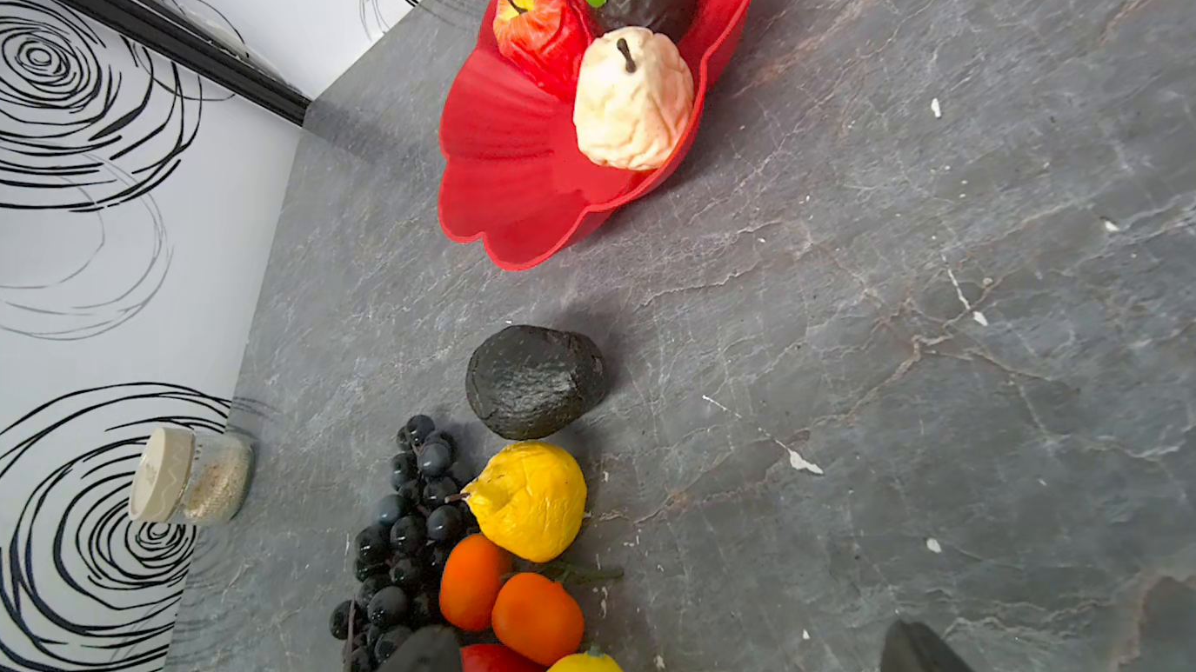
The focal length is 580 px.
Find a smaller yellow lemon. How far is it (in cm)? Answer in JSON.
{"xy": [528, 492], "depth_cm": 27.5}
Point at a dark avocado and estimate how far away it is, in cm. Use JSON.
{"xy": [534, 369], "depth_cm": 28.3}
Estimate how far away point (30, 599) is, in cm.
56.6
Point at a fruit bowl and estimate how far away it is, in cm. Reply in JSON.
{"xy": [528, 196], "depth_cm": 39.3}
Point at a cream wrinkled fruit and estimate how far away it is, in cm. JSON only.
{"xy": [632, 104], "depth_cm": 26.7}
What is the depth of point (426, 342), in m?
0.446
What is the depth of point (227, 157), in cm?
77.9
